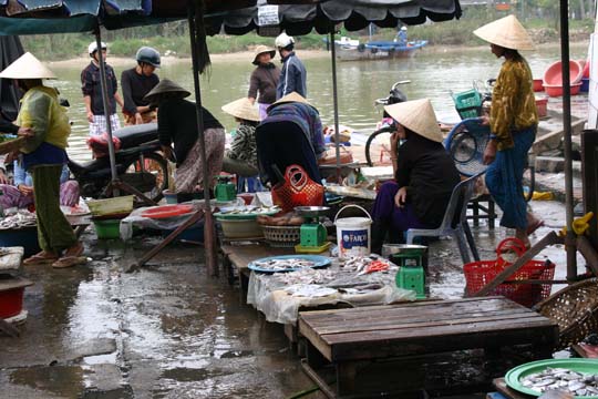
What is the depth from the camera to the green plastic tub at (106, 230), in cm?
918.0
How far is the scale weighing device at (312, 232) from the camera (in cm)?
673.4
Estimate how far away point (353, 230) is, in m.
6.336
